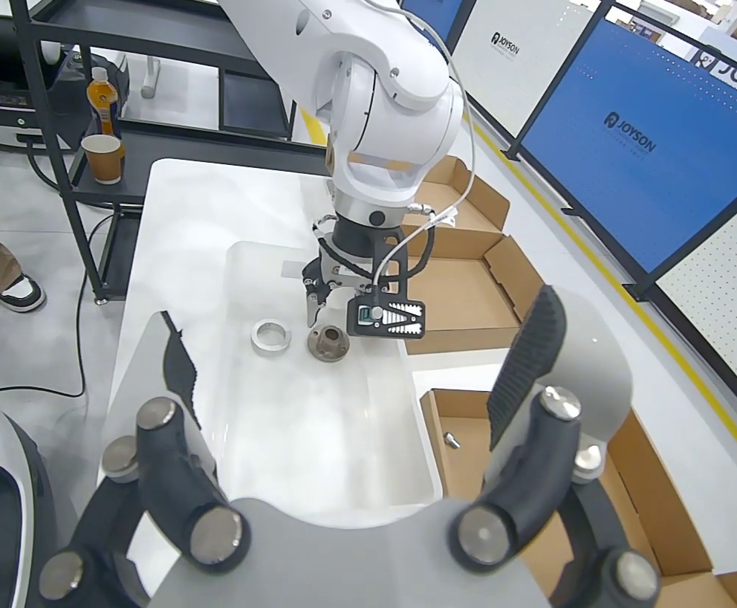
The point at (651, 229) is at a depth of 1833 mm.
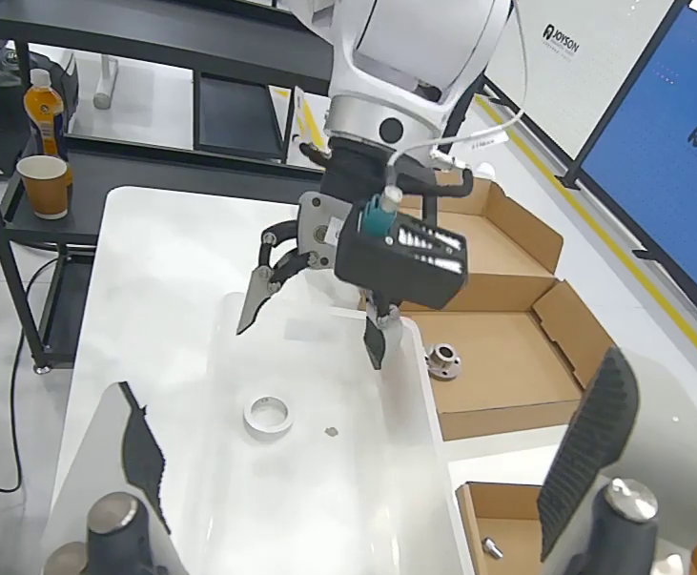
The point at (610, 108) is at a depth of 2404 mm.
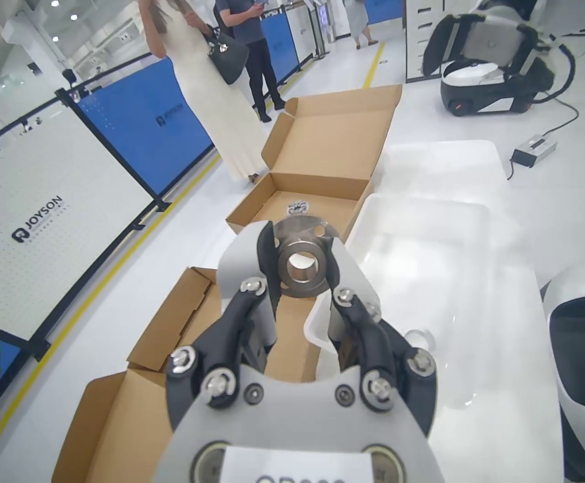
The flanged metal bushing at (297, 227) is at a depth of 141 mm.
